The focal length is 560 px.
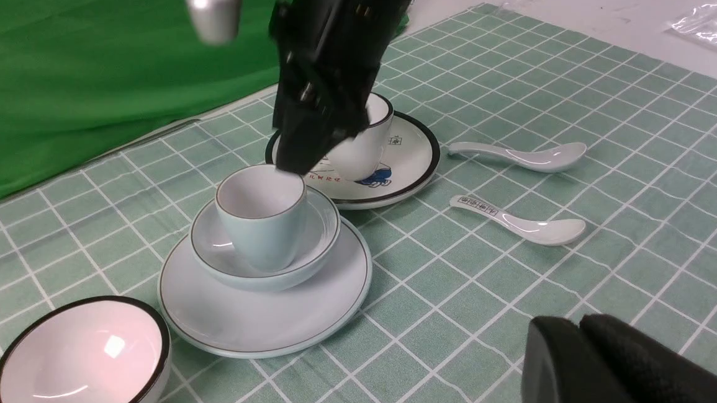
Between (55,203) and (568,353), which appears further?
(55,203)

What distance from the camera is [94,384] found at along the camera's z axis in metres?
0.39

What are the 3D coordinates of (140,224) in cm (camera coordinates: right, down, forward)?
(-21.6, 2.3, 55.6)

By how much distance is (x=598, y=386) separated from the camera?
90mm

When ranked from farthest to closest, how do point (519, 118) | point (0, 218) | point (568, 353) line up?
point (519, 118) → point (0, 218) → point (568, 353)

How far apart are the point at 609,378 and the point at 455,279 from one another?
1.334 ft

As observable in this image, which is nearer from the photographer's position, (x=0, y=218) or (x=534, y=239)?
(x=534, y=239)

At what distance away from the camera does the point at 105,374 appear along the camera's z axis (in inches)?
15.60

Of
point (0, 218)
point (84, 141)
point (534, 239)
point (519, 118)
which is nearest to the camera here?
point (534, 239)

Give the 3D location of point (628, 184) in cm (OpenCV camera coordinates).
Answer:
(28.2, -1.8, 59.2)

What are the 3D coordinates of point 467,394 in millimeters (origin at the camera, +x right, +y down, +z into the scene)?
(79, 140, 405)

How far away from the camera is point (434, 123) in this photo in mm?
691

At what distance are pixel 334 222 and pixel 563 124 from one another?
351 millimetres

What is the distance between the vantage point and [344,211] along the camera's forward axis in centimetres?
56.8

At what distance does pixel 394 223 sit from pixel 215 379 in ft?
0.74

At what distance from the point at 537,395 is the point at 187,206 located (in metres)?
0.51

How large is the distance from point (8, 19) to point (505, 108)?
551 millimetres

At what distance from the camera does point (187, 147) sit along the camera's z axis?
657 millimetres

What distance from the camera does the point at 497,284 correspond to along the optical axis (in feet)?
1.60

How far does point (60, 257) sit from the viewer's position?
0.52m

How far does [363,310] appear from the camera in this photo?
1.534 feet

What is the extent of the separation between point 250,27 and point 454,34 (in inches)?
13.30

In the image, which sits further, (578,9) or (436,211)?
(578,9)
